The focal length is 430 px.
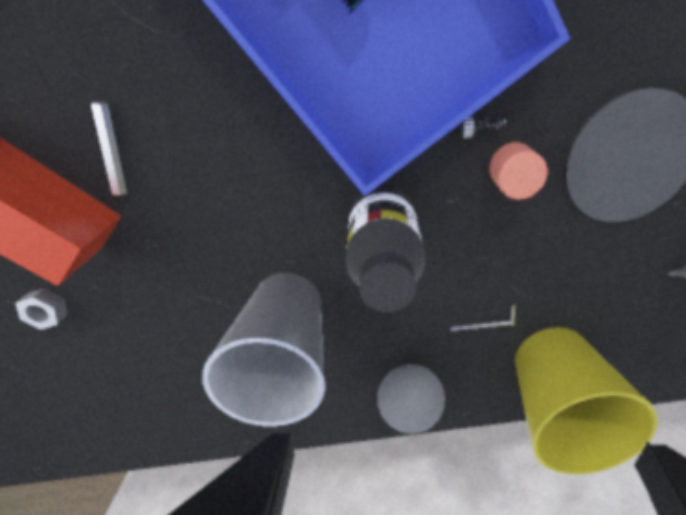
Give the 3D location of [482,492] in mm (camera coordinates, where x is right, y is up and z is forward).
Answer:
(215, -360, 613)

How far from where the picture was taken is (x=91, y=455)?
445 millimetres

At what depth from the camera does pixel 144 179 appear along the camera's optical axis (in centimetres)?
30.7

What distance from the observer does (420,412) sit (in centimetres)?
32.4

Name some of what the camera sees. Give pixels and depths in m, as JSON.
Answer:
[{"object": "bolt", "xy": [479, 125], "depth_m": 0.267}, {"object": "ball", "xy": [411, 398], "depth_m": 0.325}, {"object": "cylinder", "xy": [517, 170], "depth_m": 0.261}, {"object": "coaster", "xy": [633, 155], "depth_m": 0.273}, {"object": "hex key", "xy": [490, 324], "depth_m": 0.344}, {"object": "bottle", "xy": [385, 249], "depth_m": 0.230}]

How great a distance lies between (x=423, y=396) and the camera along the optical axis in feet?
1.070

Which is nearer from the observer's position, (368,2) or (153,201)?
(368,2)

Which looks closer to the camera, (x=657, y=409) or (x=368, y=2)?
(x=368, y=2)

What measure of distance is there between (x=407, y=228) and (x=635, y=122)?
168mm

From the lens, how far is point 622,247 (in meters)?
0.308

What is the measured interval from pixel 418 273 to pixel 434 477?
0.546m

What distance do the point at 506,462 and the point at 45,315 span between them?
63.9cm

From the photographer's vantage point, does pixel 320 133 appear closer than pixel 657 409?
Yes

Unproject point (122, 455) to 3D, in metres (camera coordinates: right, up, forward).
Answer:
(-0.219, -0.200, 0.443)

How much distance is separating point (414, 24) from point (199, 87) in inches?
5.22

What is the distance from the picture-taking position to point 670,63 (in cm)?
25.1

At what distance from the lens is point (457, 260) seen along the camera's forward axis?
321 millimetres

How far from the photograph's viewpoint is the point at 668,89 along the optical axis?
25.8 cm
